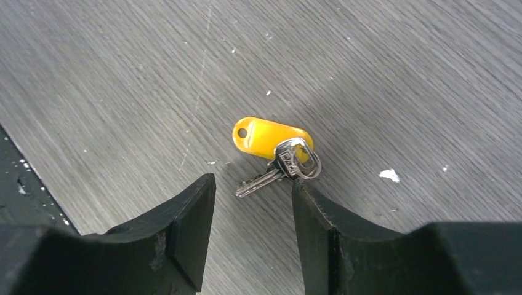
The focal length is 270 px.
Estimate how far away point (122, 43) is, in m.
0.18
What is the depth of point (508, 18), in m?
0.13
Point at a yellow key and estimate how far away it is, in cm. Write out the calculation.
Location: (258, 133)
Endpoints: (268, 158), (277, 123)
Apparent size = sqrt((277 - 268)^2 + (158 - 123)^2) = 36 px
True size: about 2.1 cm
Depth = focal length * true size / apparent size = 270 * 2.1 / 36 = 15.8 cm
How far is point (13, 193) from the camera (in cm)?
21.0
